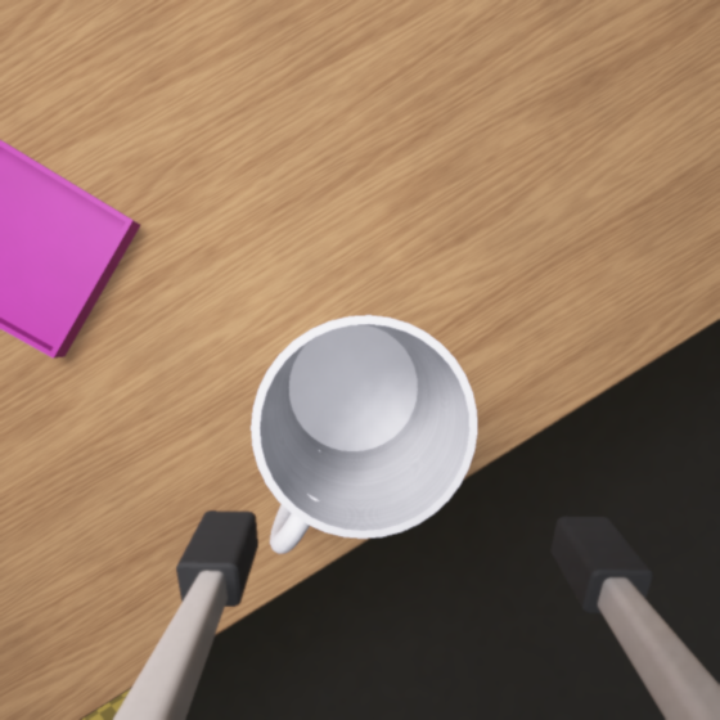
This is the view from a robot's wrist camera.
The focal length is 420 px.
### Report the depth value at pixel <91, 280>. No need to be exact.
246 mm

### Say the depth of the mug located at <361, 430>. No need to be exact.
270 mm

### Give me the range from the camera to pixel <63, 538>. No need to be exact.
269 mm

